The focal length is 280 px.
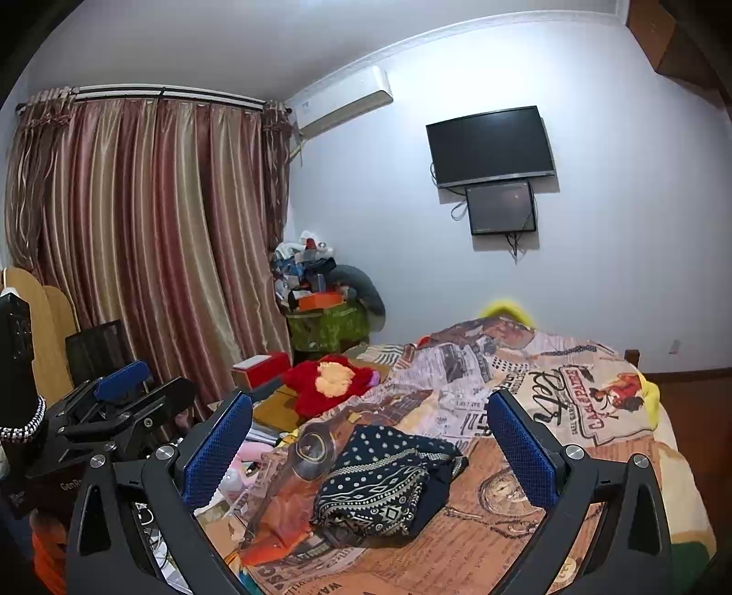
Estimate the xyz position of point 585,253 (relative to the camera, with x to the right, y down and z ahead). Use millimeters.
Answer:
(1218, -314, 1214)

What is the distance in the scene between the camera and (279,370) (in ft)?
4.321

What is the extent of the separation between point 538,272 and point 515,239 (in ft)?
0.767

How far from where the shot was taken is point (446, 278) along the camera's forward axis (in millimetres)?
1749

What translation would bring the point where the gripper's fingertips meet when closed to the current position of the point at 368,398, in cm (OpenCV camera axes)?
(-0.2, 21.5, 63.6)

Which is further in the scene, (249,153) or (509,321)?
(249,153)

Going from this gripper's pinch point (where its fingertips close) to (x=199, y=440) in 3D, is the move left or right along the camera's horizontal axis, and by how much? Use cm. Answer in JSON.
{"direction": "left", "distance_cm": 5.5}

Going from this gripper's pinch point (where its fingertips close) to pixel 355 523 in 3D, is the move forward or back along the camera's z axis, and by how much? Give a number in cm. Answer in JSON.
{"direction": "forward", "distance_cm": 18.8}

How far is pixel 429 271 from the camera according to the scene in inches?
70.80

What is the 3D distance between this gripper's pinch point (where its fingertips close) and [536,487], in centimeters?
8.6

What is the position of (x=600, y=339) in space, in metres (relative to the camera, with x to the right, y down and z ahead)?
(1.380, 0.181, 1.255)

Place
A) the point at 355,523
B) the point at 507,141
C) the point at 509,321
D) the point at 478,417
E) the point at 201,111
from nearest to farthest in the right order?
the point at 355,523 < the point at 478,417 < the point at 509,321 < the point at 507,141 < the point at 201,111

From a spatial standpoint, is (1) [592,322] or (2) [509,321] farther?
(1) [592,322]

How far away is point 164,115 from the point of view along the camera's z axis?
1219 mm

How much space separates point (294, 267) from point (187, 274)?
30.99 inches

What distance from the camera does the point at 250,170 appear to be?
1899mm

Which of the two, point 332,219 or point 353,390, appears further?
point 332,219

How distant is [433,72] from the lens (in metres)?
1.354

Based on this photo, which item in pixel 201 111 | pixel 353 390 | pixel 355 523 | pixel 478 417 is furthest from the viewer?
pixel 201 111

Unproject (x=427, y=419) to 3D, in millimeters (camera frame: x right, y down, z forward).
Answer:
(142, 268, 633)

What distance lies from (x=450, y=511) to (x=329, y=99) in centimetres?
238.5

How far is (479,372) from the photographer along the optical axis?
0.783m

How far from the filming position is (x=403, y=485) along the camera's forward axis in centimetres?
35.2

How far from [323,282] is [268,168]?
114.4 cm

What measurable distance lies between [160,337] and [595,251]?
256.2 centimetres

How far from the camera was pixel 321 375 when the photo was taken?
84.9cm

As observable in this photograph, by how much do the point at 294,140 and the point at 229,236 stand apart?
3.612 feet
